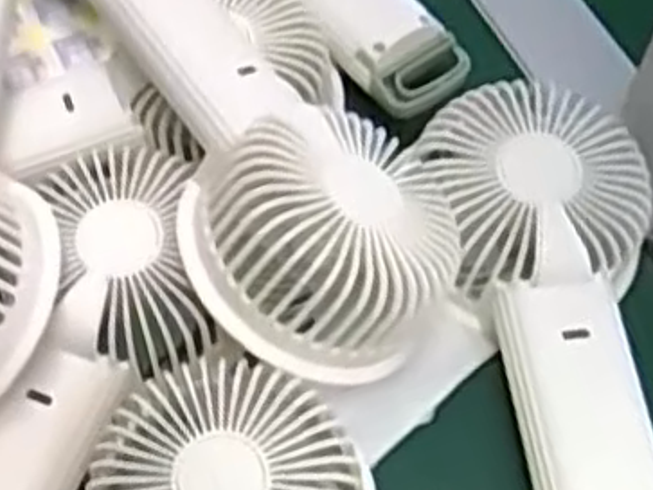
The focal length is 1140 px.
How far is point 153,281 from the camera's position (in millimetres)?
364

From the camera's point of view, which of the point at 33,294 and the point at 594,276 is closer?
the point at 33,294

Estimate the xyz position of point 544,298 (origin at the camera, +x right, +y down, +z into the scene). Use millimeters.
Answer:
(69, 17, 373)

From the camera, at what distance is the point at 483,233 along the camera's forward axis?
14.87 inches

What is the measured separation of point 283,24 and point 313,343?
0.433 ft

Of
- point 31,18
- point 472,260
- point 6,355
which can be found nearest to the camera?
point 6,355

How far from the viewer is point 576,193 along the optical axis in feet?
1.26

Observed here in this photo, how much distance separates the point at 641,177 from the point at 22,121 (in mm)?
215

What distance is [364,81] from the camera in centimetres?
43.5

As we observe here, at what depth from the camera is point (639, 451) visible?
356 mm

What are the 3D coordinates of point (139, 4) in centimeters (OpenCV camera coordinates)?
(-6.3, -8.0, 37.7)

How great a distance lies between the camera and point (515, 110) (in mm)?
408

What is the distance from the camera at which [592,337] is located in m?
0.37

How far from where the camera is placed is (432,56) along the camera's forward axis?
43.5 cm

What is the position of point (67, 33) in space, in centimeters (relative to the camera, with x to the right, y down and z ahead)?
(-10.6, -8.7, 46.0)

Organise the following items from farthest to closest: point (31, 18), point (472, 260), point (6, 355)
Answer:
point (31, 18) > point (472, 260) > point (6, 355)

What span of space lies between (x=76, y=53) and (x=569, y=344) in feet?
0.73

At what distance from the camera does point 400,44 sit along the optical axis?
42.9 centimetres

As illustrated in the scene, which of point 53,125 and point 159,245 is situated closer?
point 159,245

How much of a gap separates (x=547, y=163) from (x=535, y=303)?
4.7cm

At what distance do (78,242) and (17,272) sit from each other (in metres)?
0.03

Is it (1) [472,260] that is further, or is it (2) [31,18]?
(2) [31,18]

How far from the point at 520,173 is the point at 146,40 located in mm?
131
